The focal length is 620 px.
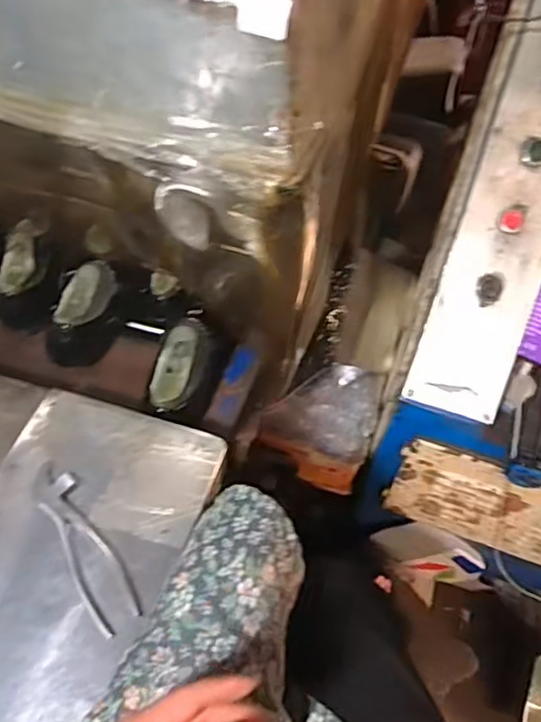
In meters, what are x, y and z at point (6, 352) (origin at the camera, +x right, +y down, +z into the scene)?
(-0.347, -0.011, 0.813)

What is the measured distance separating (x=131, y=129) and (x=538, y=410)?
0.673 meters

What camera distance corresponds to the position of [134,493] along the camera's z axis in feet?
2.128

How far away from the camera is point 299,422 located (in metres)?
1.182

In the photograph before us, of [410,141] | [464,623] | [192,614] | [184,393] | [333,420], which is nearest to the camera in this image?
[192,614]

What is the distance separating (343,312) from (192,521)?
0.548m

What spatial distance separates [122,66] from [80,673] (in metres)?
0.517

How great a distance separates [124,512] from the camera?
0.638 meters

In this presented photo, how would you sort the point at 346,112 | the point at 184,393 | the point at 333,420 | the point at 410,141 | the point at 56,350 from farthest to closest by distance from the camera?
the point at 410,141 → the point at 333,420 → the point at 56,350 → the point at 184,393 → the point at 346,112

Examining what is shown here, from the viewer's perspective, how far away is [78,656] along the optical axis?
56.3 cm

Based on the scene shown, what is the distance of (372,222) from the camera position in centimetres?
148.5

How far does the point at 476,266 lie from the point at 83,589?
623mm

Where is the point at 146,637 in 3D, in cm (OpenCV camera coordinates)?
(-10.8, 24.2, 53.4)

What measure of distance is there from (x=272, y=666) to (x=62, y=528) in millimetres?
248

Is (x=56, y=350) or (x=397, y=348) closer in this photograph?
(x=56, y=350)

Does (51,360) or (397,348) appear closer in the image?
(51,360)

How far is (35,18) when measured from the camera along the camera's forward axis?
455mm

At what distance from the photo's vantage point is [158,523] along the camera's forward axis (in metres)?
0.631

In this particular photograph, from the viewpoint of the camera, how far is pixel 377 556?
129.2 centimetres

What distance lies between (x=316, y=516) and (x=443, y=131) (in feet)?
3.391

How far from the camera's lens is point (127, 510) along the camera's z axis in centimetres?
63.8

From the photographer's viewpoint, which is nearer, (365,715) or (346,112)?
(365,715)

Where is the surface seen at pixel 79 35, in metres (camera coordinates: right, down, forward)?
(-0.138, -0.234, 0.454)
